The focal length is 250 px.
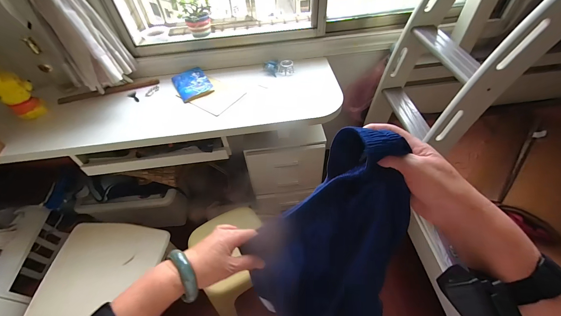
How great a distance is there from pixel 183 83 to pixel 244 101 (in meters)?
0.30

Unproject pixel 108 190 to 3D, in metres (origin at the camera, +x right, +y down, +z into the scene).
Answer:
(-0.874, 0.164, 1.281)

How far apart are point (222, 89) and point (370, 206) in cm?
91.9

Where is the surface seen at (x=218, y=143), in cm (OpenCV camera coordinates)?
(-25.3, -6.0, 102.9)

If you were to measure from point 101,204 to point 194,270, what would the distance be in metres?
1.26

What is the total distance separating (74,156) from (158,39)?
0.69m

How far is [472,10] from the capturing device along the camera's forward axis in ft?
3.50

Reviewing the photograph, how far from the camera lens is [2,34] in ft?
3.95

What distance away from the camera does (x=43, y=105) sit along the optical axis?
3.479 feet

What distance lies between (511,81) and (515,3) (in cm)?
75.1

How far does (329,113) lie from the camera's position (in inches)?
37.79

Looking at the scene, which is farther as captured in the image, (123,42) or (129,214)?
(129,214)

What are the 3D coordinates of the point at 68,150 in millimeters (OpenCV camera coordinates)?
(-825, -30, 984)

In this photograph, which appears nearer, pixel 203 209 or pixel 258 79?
pixel 258 79

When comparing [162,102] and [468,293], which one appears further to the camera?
[162,102]

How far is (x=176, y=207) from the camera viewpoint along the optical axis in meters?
1.36

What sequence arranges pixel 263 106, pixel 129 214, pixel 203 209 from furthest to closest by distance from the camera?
pixel 203 209
pixel 129 214
pixel 263 106

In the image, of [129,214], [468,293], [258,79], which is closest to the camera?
[468,293]

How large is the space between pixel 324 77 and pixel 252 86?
0.32 meters

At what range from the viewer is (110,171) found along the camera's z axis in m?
1.07

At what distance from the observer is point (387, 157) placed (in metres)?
0.28

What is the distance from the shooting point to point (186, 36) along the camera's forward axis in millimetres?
1311

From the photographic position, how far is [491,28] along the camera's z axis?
1.25 metres
